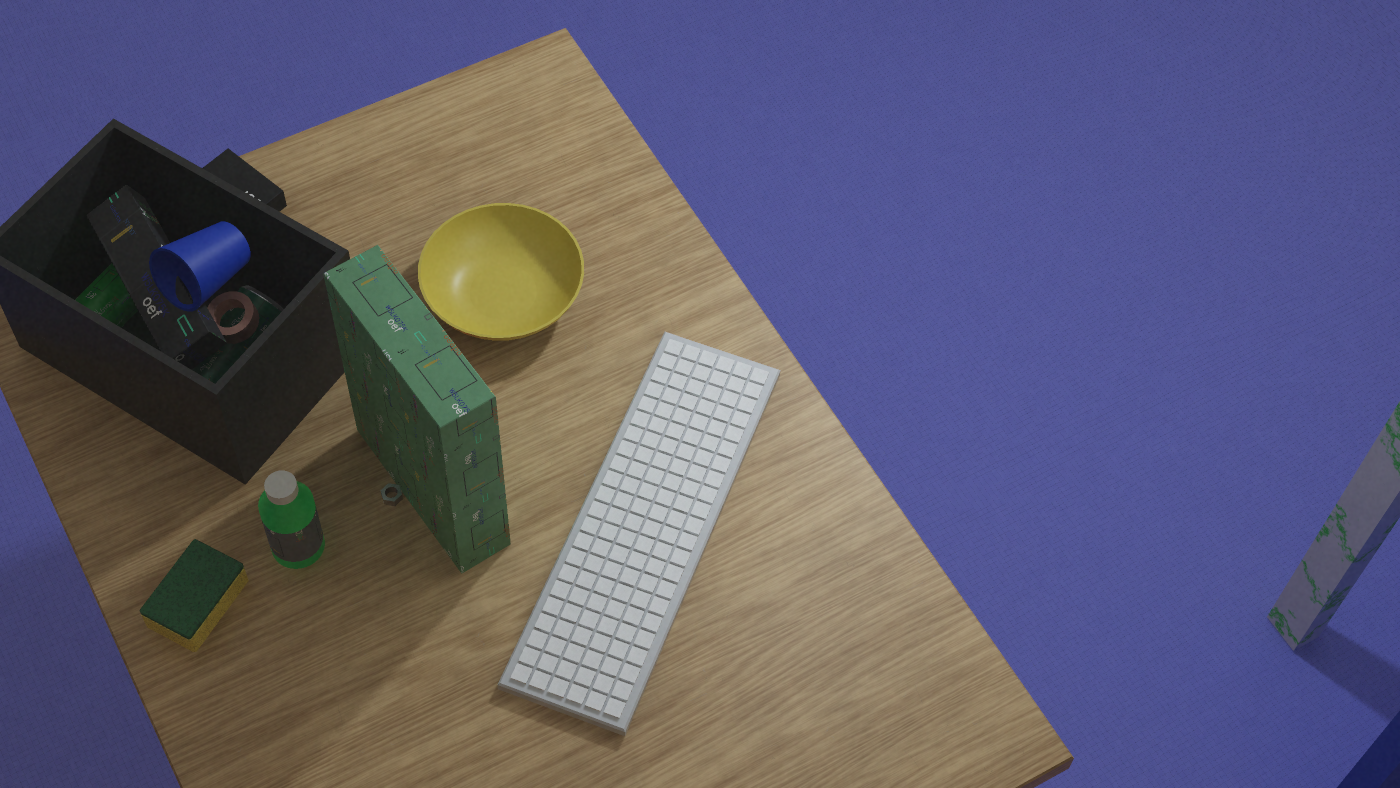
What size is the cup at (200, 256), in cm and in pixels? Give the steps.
True span: about 9.7 cm
Edges: (161, 292), (234, 226)
Apparent span = sqrt((234 - 161)^2 + (292 - 226)^2) = 98 px
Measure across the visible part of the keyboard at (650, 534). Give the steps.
True span: about 13.0 cm
Edges: (582, 505), (701, 556)
Apparent span = sqrt((701 - 582)^2 + (556 - 505)^2) = 129 px
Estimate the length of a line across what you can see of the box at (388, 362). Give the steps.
True span: about 30.9 cm
Edges: (324, 273), (508, 526)
Apparent span = sqrt((508 - 324)^2 + (526 - 273)^2) = 313 px
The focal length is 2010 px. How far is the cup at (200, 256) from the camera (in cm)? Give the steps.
Distance = focal length * true span / apparent span = 2010 * 9.7 / 98 = 198.9 cm
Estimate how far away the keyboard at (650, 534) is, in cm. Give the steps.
Distance = focal length * true span / apparent span = 2010 * 13.0 / 129 = 202.6 cm
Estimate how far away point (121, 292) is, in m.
2.08
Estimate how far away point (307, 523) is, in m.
1.91
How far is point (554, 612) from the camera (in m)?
1.94
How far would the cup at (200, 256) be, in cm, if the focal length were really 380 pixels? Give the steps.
Distance = focal length * true span / apparent span = 380 * 9.7 / 98 = 37.6 cm
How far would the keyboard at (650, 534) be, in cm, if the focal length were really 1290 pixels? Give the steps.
Distance = focal length * true span / apparent span = 1290 * 13.0 / 129 = 130.0 cm
